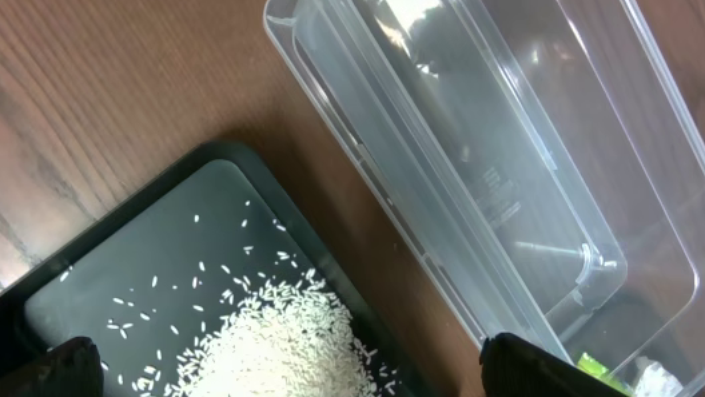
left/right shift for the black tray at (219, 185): 4 cm to the left.
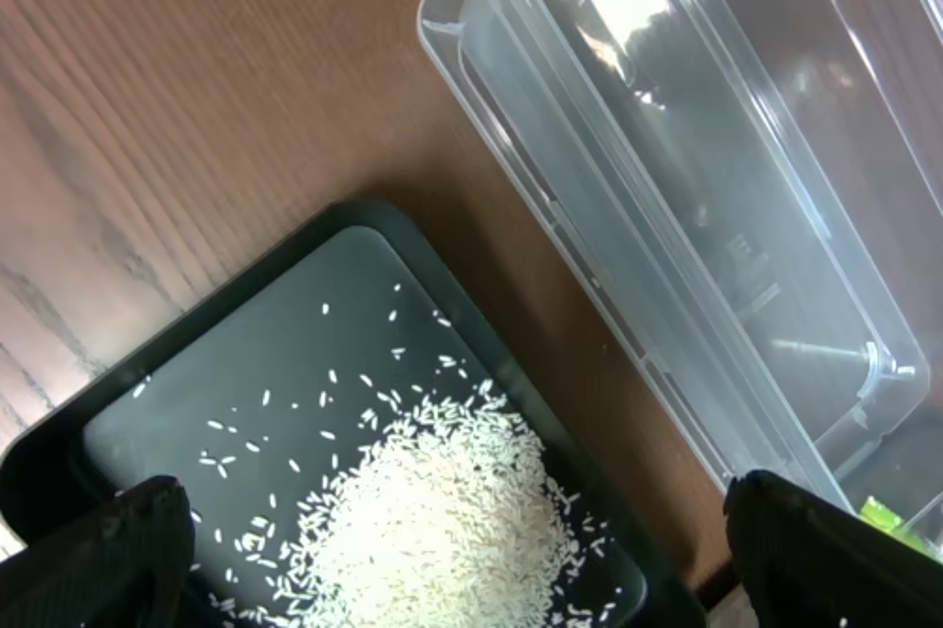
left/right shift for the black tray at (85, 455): 16 cm to the left.
